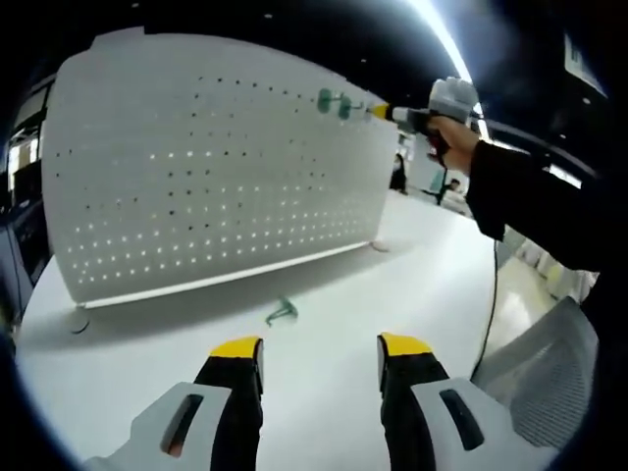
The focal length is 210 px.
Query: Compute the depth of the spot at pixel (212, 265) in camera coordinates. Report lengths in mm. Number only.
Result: 298
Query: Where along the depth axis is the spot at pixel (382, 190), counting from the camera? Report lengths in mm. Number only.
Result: 517
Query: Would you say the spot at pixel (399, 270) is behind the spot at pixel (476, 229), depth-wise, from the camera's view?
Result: No
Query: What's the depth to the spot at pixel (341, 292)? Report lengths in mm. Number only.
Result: 351
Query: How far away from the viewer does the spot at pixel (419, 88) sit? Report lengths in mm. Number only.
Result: 2595
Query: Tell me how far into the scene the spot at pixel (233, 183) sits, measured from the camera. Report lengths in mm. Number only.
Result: 271
